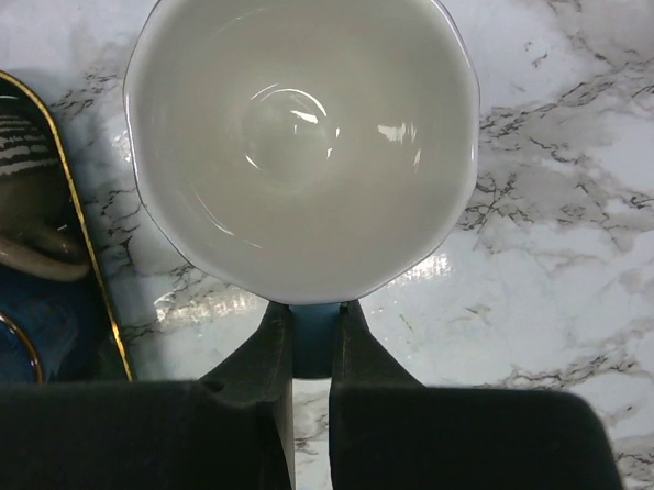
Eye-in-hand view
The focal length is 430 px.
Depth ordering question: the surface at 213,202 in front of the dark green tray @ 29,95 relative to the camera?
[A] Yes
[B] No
[A] Yes
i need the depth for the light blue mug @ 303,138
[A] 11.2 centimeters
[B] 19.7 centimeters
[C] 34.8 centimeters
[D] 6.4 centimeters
[A] 11.2 centimeters
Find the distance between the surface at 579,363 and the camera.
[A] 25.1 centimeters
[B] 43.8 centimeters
[A] 25.1 centimeters
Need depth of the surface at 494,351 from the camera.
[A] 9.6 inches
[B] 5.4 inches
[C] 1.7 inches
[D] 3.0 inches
[A] 9.6 inches
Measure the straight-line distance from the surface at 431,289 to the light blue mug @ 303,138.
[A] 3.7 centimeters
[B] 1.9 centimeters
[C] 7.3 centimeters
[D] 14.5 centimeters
[D] 14.5 centimeters
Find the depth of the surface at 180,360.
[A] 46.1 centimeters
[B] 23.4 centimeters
[B] 23.4 centimeters
